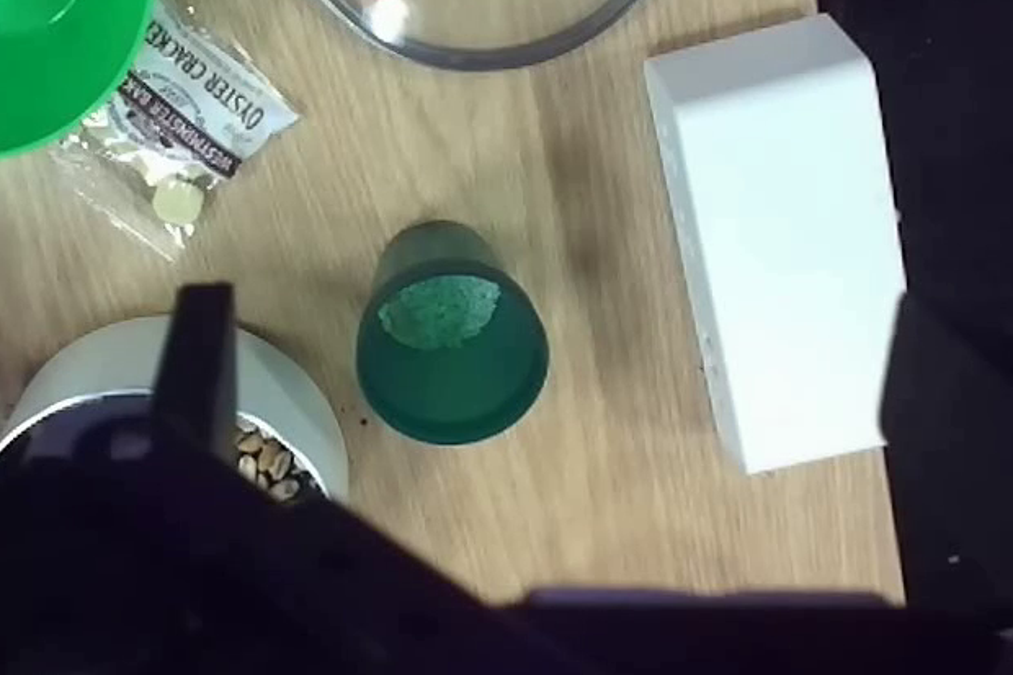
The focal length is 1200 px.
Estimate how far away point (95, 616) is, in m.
0.115
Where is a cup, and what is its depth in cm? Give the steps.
Location: (451, 347)
Opposite edges: (379, 262), (507, 425)
Size in the image = sqrt((507 - 379)**2 + (425 - 262)**2) = 207 px
Physical size ~ 8.8 cm
Depth = focal length * physical size / size in the image = 1200 * 8.8 / 207 = 51.0 cm
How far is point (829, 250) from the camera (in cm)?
49.1
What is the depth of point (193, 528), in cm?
9.8
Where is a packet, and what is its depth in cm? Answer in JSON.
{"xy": [196, 110], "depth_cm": 51.1}
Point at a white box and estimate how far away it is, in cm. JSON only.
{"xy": [763, 93], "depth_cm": 46.6}
